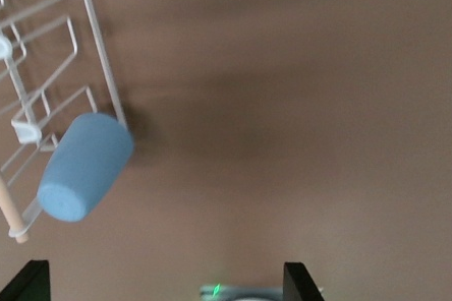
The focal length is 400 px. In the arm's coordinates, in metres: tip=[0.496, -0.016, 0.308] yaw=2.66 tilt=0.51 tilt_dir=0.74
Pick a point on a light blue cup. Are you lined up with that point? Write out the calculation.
Light blue cup: at (85, 168)
Spot straight below the gripper: (236, 24)
Gap right in the image ≈ -0.134 m
Gap up in the image ≈ -0.108 m
Image right, in the arm's axes = (cos(yaw), sin(yaw)) = (cos(2.66), sin(2.66)) = (-0.886, 0.463)
Image up, in the arm's axes = (-sin(yaw), cos(yaw)) = (-0.463, -0.886)
Move = gap right * image right + gap up * image up = -0.134 * (-0.886, 0.463) + (-0.108) * (-0.463, -0.886) = (0.169, 0.034) m
Goal = tip + move = (0.496, -0.016) + (0.169, 0.034) = (0.665, 0.018) m
Distance to move = sqrt(0.169^2 + 0.034^2) = 0.172 m
Lined up (within 0.02 m)? 0.172 >= 0.02, so no
